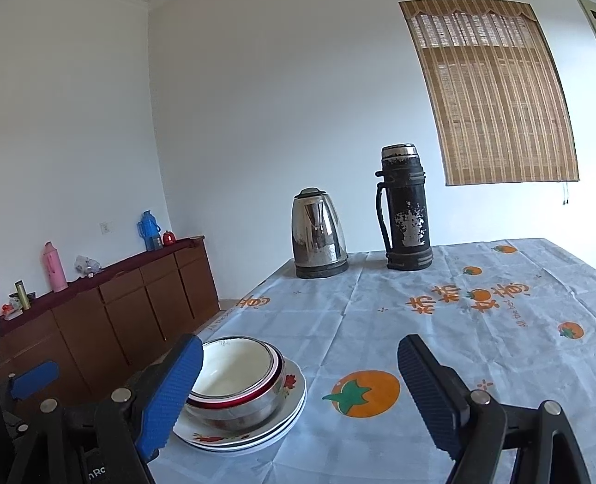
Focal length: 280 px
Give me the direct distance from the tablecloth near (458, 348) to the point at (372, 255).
About 0.57 metres apart.
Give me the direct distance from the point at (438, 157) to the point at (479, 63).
About 0.86 metres apart.
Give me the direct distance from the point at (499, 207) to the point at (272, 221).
About 1.80 metres apart.
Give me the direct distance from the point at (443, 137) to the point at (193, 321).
About 2.57 metres apart.
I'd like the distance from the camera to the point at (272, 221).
About 2.35 metres.
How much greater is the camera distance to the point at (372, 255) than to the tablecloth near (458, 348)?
By about 0.56 metres.
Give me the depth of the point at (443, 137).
Maybe 1.73 metres.
